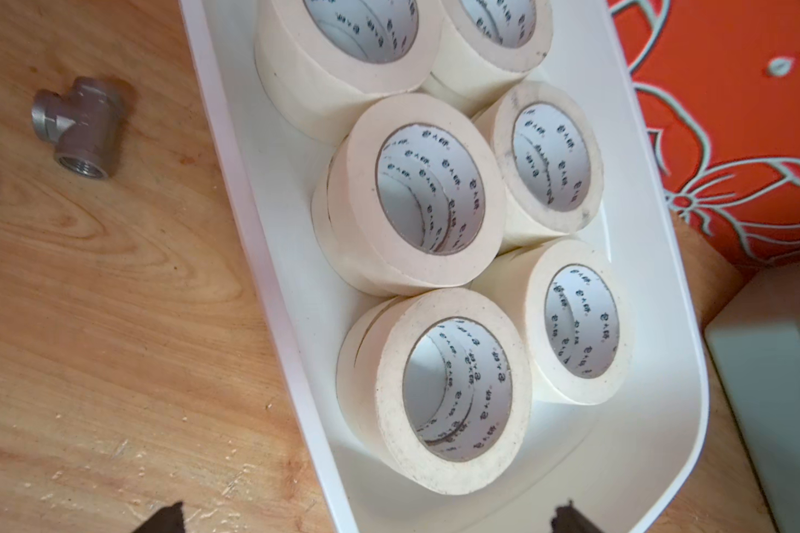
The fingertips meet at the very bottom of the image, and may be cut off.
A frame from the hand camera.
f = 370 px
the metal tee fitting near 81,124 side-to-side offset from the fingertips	Left 15.5 centimeters.
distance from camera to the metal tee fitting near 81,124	20.4 centimeters.
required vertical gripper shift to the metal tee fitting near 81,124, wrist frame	Up 8.4 centimeters.
